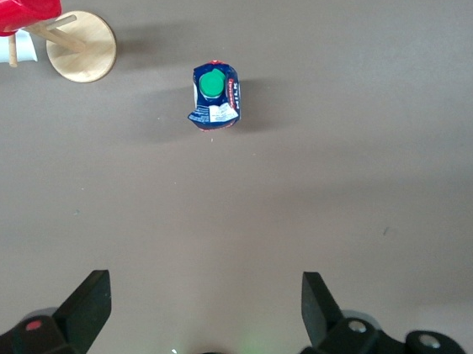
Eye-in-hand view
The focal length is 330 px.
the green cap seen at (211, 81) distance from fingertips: 308mm
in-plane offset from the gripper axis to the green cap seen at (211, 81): 9mm left / 151mm up
